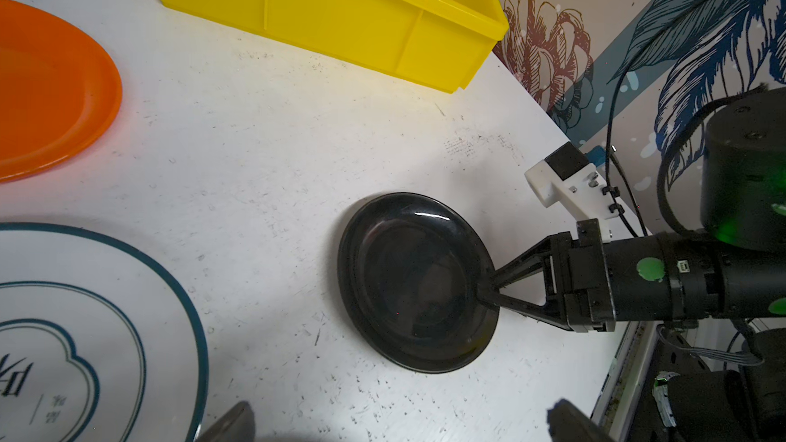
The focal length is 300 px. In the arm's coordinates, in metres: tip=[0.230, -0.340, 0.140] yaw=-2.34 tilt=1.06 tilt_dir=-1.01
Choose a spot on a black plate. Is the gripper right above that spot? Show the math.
Black plate: at (413, 257)
Where the gripper would land: (322, 425)
Gap right in the image ≈ 0.064 m
Gap up in the image ≈ 0.126 m
Image right, in the arm's axes = (cos(yaw), sin(yaw)) = (cos(-2.34), sin(-2.34)) = (-0.696, -0.718)
Image up, in the arm's axes = (-sin(yaw), cos(yaw)) = (0.718, -0.696)
Move = gap right · image right + gap up · image up = 0.064 · (-0.696, -0.718) + 0.126 · (0.718, -0.696) = (0.046, -0.134) m
Target = tip + move = (0.230, -0.340) + (0.046, -0.134) = (0.276, -0.474) m
Length of the move = √(0.046² + (-0.134)²) = 0.142 m
Lined up (within 0.02 m)? 0.142 ≥ 0.02, so no
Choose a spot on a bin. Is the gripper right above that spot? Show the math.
Bin: at (422, 31)
Where the gripper would land: (322, 425)
Gap right in the image ≈ 0.047 m
Gap up in the image ≈ 0.351 m
Image right, in the arm's axes = (cos(yaw), sin(yaw)) = (cos(-2.34), sin(-2.34)) = (-0.696, -0.718)
Image up, in the arm's axes = (-sin(yaw), cos(yaw)) = (0.718, -0.696)
Move = gap right · image right + gap up · image up = 0.047 · (-0.696, -0.718) + 0.351 · (0.718, -0.696) = (0.219, -0.278) m
Target = tip + move = (0.230, -0.340) + (0.219, -0.278) = (0.449, -0.618) m
Length of the move = √(0.219² + (-0.278)²) = 0.354 m
Lined up (within 0.02 m)? 0.354 ≥ 0.02, so no
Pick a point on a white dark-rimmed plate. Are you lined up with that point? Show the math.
White dark-rimmed plate: at (90, 357)
Where the gripper would land: (322, 425)
Gap right in the image ≈ -0.130 m
Gap up in the image ≈ 0.028 m
Image right, in the arm's axes = (cos(yaw), sin(yaw)) = (cos(-2.34), sin(-2.34)) = (-0.696, -0.718)
Image up, in the arm's axes = (-sin(yaw), cos(yaw)) = (0.718, -0.696)
Move = gap right · image right + gap up · image up = -0.130 · (-0.696, -0.718) + 0.028 · (0.718, -0.696) = (0.111, 0.074) m
Target = tip + move = (0.230, -0.340) + (0.111, 0.074) = (0.341, -0.266) m
Length of the move = √(0.111² + 0.074²) = 0.133 m
Lined up (within 0.02 m)? 0.133 ≥ 0.02, so no
